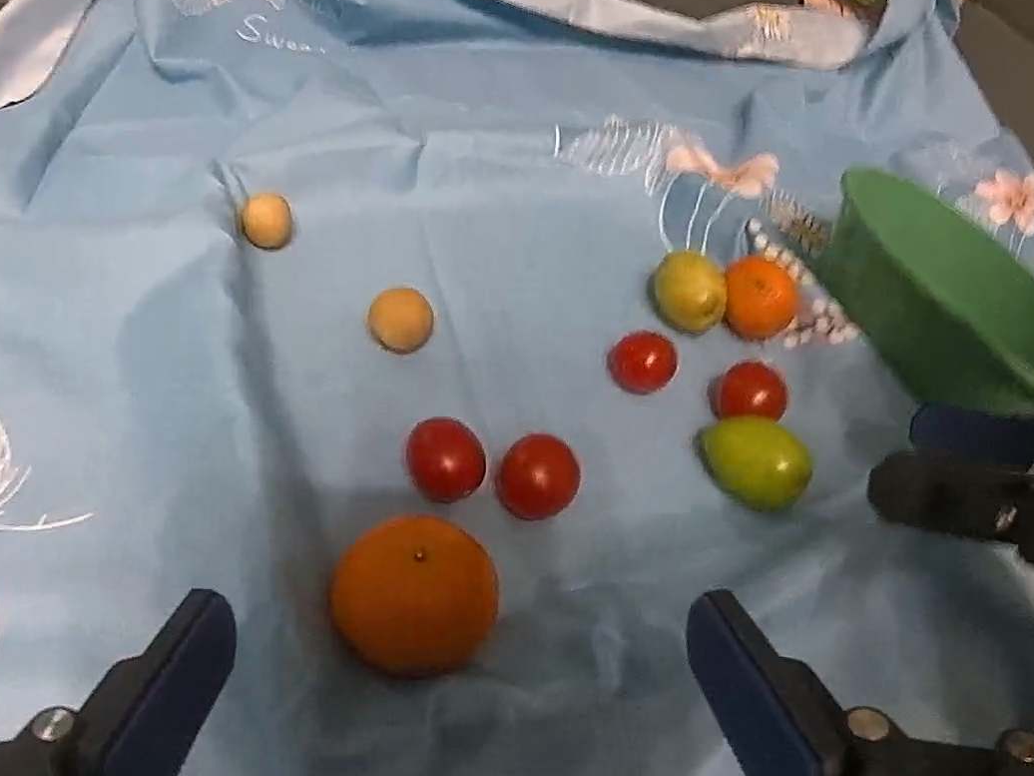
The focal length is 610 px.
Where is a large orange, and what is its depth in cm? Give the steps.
Pixel: (414, 595)
Opposite edges: (346, 550), (482, 641)
Size in pixels = √((482 − 346)² + (641 − 550)²) = 164 px
Actual size ≈ 4.2 cm
Distance = focal length × actual size / size in pixels = 610 × 4.2 / 164 = 15.6 cm
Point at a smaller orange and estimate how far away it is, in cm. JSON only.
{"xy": [764, 298], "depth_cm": 26.7}
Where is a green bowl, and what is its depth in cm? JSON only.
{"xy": [963, 325], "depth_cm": 20.3}
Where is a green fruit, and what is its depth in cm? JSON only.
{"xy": [758, 459], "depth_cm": 20.9}
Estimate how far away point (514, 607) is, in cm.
18.6
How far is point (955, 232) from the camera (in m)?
0.337
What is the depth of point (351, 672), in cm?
14.6
